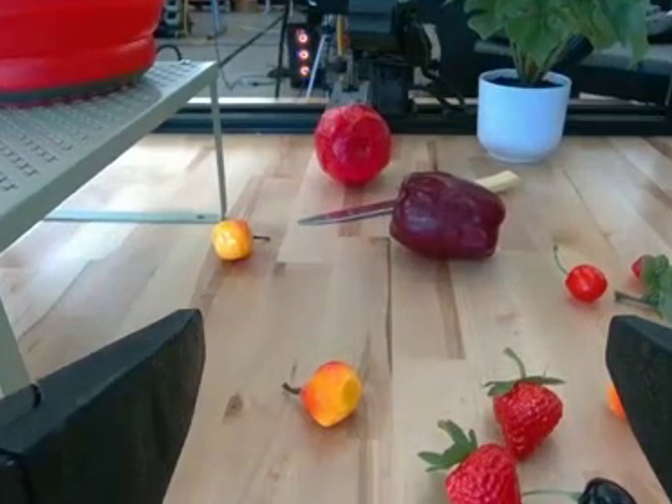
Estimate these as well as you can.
Let me know the depth of point (105, 470). Use a full sentence. The z-distance from the camera to point (105, 470) is 8 cm.
What's the depth of point (221, 452) in this frame? Use a full sentence. The camera depth at point (221, 452) is 29 cm.
Which is at less depth: point (371, 143) or point (627, 257)? Use a full sentence. Of the two, point (371, 143) and point (627, 257), the one nearest the camera is point (627, 257).
Estimate the camera's range to point (606, 168). Use a full sentence. From the lens, point (606, 168) is about 62 cm away.
which one closer to camera, point (586, 459) or point (439, 232)? Use a full sentence. Of point (586, 459) and point (439, 232), the camera is closer to point (586, 459).
Calculate the distance from point (221, 452) to point (371, 143). Use a full sentence. As the crow flies, point (221, 452) to point (371, 143) is 35 cm.
